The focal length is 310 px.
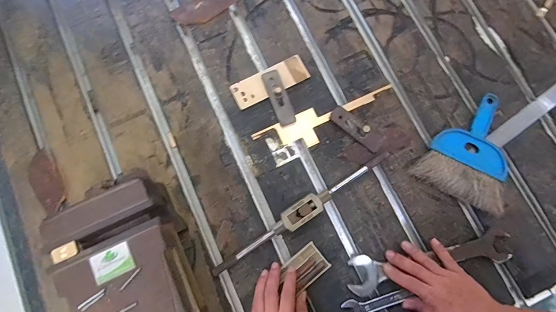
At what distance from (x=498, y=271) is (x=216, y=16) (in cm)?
64.1

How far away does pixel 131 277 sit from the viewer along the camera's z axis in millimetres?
388

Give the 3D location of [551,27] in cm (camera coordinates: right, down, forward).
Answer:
(49.4, -23.3, 56.2)

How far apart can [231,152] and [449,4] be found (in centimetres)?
47.4

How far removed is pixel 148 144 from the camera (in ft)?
1.741

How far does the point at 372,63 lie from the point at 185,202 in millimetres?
405

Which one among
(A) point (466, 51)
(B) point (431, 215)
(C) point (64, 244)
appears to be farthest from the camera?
(A) point (466, 51)

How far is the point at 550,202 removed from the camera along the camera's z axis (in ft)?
1.643

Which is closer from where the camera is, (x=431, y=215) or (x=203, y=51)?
(x=431, y=215)

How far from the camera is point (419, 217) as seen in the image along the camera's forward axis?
0.499 meters

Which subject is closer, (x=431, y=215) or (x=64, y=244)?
(x=64, y=244)

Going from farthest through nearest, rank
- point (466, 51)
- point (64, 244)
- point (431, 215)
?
point (466, 51)
point (431, 215)
point (64, 244)

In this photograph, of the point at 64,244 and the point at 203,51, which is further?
the point at 203,51

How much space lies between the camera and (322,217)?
50.0cm

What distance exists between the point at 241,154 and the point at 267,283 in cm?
20.8

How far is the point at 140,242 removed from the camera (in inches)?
15.60

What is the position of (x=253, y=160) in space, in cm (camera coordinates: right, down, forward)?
(-4.1, 0.8, 52.7)

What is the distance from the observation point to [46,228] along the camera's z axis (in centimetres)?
40.7

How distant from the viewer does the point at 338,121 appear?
1.697 feet

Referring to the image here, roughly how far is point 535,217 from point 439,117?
21.5 centimetres

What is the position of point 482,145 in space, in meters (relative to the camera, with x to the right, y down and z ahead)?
(0.336, -0.017, 0.512)

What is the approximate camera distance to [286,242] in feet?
1.633

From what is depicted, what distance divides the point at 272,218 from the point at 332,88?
250mm
